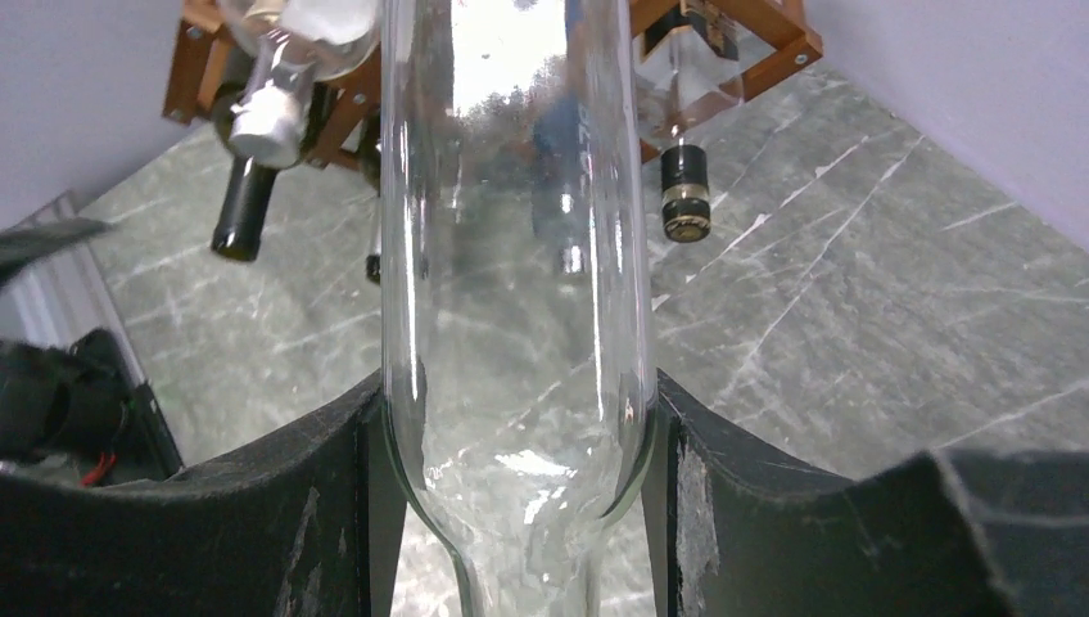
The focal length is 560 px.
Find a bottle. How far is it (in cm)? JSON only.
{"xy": [519, 382], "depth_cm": 10.5}
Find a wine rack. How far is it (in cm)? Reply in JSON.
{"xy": [799, 37], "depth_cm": 35.0}
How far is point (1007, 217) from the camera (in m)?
0.458
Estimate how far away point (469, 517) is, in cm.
10.3
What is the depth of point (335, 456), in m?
0.085
